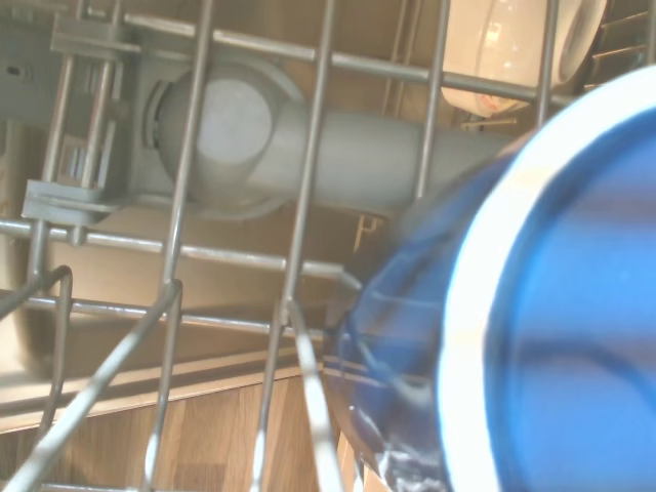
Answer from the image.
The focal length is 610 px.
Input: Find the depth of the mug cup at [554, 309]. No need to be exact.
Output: 0.08 m.
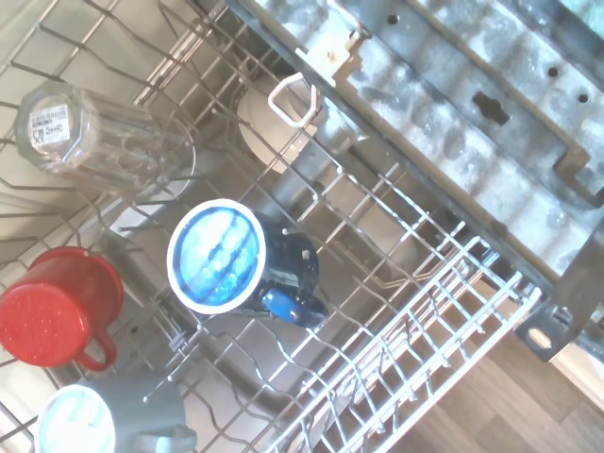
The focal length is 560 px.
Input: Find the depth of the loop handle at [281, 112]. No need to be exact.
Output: 0.50 m.
